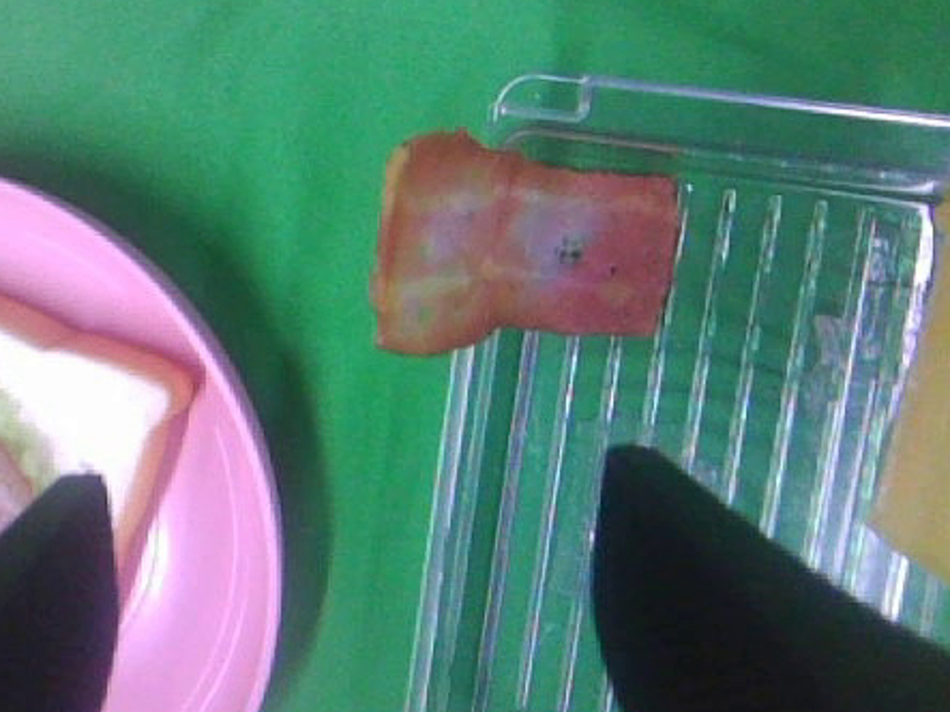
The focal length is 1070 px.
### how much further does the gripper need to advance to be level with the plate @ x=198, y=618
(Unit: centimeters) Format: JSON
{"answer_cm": 15}

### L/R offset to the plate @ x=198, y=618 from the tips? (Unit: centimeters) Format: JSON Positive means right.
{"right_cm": -4}

